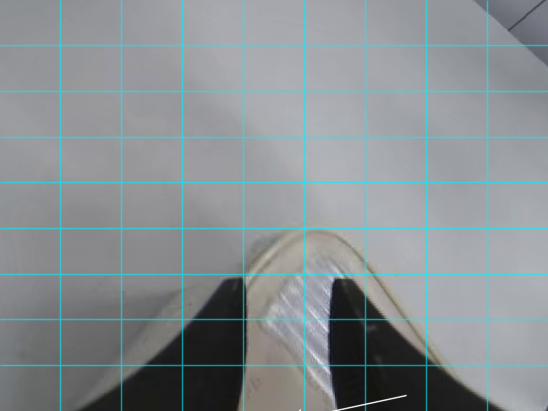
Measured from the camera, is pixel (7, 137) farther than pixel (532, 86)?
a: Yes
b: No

b

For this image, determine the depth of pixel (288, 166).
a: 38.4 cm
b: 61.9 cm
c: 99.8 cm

a

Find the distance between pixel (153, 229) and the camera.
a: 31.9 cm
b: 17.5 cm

a

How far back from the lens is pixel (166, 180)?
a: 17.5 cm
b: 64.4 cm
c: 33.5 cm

c

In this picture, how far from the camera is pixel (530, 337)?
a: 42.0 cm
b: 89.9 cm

a

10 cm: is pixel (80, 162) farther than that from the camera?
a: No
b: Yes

b

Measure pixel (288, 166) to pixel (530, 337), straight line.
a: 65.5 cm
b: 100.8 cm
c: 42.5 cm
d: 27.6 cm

d

